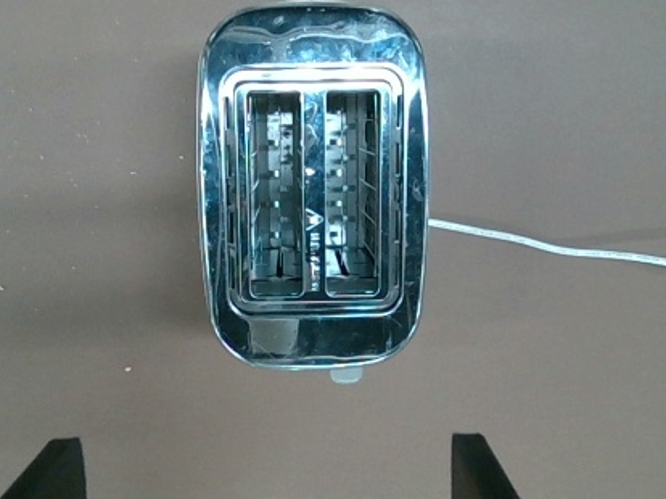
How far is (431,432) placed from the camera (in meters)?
0.651

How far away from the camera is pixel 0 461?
24.68 inches

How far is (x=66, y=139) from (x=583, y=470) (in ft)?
2.030

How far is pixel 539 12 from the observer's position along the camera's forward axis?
569mm

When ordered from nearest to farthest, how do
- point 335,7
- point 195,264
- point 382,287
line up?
point 335,7 → point 382,287 → point 195,264

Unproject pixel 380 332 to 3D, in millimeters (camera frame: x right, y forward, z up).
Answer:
(32, 435, -57)

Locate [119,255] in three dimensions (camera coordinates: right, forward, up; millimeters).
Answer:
(-205, 591, -5)

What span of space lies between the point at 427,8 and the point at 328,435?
42.7 cm

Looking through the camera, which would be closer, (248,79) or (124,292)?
(248,79)

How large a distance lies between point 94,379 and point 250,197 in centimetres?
31.4

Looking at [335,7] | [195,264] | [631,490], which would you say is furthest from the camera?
[631,490]

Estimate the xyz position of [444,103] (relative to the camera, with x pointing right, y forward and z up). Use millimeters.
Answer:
(104, 581, 136)

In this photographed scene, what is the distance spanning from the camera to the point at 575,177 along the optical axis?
0.603 metres

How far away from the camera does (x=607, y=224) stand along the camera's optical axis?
24.21 inches

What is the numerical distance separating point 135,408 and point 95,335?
84 mm

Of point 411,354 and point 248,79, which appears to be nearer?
point 248,79

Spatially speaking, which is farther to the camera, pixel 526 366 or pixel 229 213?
pixel 526 366

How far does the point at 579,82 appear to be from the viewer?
0.585 meters

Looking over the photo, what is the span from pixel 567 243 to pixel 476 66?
0.194 metres

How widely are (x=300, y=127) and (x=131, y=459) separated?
1.357 ft

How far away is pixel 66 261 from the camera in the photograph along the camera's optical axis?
588 millimetres

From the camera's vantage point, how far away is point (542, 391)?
64.9cm

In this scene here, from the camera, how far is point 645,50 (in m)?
0.582
